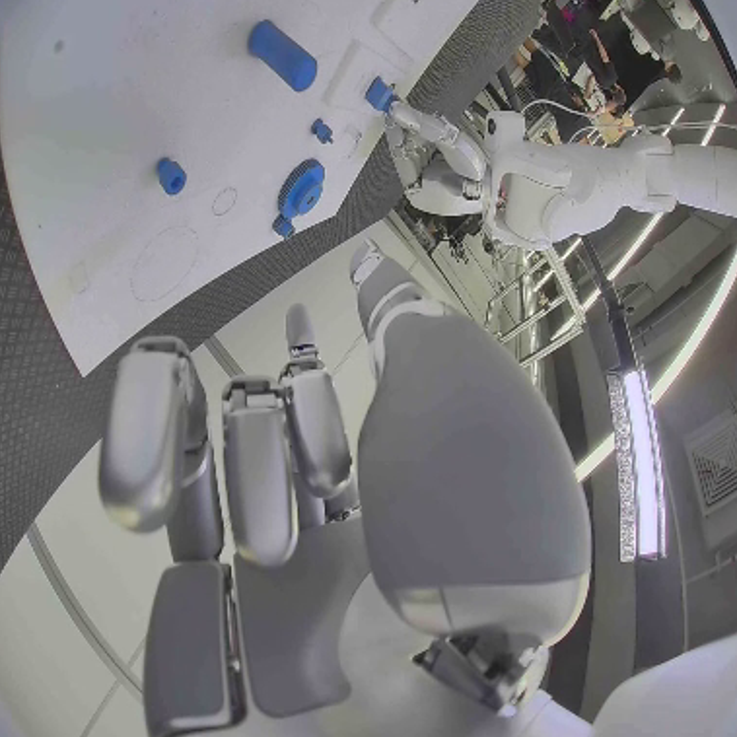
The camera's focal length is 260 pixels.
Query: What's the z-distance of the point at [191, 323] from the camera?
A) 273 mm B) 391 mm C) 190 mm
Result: A
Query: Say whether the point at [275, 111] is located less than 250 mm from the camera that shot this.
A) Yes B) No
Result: A
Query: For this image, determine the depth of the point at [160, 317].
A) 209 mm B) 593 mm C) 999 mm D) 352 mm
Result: A
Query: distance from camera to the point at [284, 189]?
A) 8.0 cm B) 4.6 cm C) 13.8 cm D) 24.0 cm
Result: D
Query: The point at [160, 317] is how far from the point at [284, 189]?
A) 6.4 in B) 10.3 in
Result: A
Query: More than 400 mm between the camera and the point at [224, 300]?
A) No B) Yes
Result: A
